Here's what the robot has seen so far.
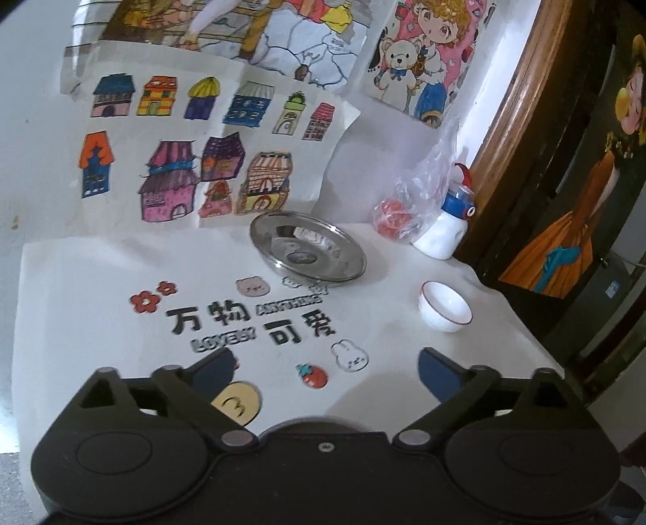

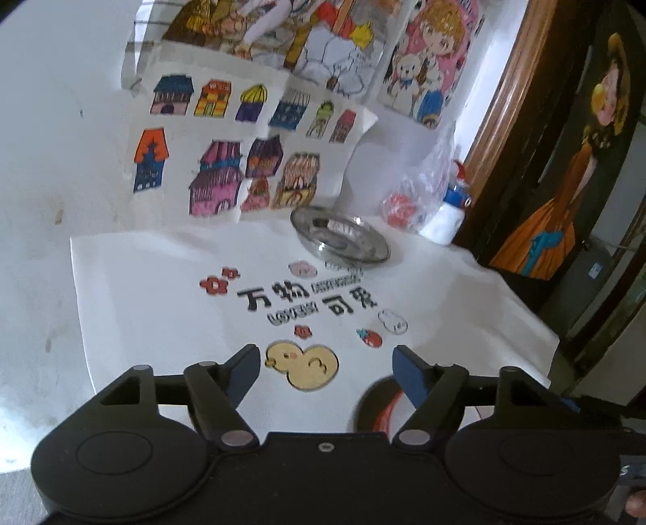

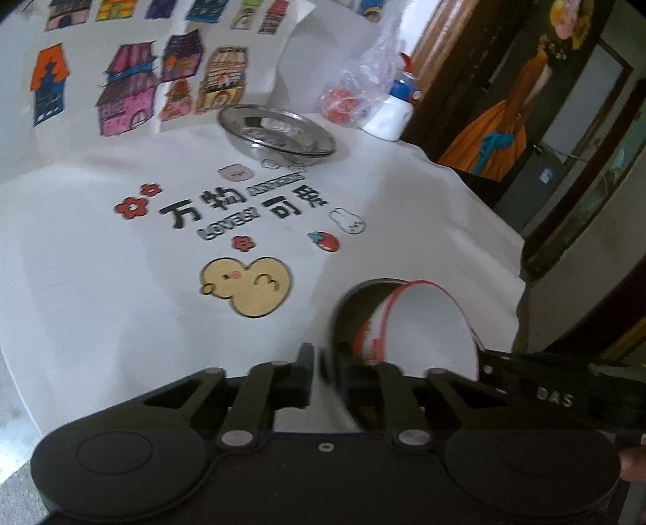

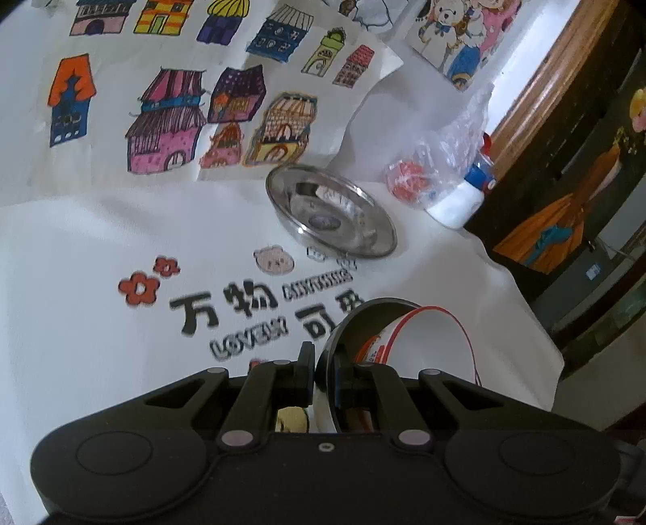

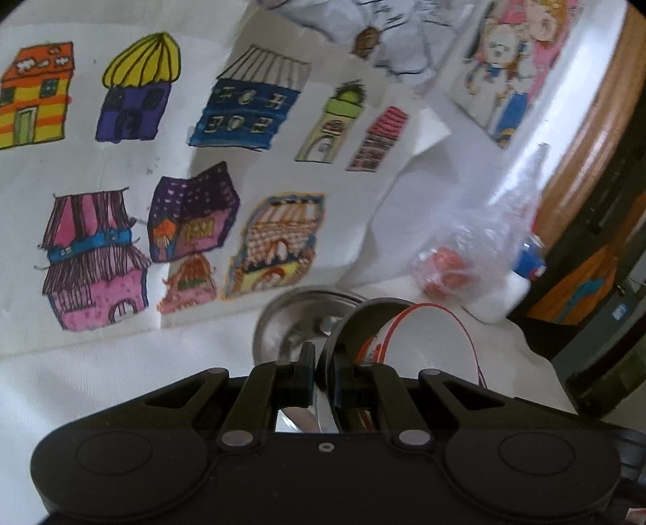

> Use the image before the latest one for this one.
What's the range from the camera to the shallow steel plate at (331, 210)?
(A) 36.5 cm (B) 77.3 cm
A
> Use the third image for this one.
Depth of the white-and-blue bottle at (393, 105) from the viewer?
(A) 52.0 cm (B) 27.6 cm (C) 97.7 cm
A
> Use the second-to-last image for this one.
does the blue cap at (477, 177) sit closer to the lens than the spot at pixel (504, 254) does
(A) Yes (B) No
A
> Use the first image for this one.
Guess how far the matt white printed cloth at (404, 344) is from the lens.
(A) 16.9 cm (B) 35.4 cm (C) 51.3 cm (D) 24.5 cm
B
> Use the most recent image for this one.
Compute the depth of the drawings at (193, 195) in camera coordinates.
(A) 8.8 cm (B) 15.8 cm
B
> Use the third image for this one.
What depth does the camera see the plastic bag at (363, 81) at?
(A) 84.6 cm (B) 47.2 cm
B
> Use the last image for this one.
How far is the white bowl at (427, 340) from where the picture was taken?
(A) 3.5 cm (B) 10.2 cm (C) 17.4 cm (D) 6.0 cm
C
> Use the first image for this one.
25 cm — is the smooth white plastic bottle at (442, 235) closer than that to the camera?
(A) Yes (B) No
B
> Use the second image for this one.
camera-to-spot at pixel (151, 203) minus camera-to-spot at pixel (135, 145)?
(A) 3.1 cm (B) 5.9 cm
B
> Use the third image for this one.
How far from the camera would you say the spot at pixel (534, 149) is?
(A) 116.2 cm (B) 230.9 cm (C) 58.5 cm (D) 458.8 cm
A
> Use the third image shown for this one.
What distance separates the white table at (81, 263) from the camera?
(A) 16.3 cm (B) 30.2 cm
A
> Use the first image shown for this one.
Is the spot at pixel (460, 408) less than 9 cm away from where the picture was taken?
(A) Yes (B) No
A
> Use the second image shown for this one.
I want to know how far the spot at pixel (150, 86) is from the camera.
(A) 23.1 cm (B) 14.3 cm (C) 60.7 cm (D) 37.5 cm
A
